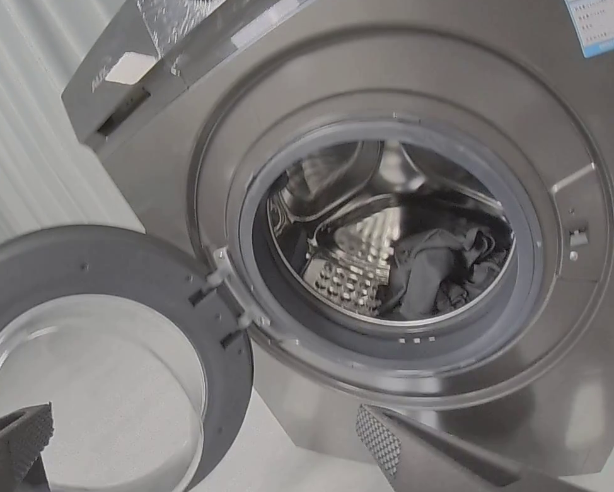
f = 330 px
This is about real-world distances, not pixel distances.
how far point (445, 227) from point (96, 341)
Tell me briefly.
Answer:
Roughly 50.9 centimetres in a straight line.
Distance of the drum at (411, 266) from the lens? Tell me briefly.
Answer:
55.0 centimetres or so.
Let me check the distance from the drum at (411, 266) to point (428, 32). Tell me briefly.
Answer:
38.9 centimetres or so.
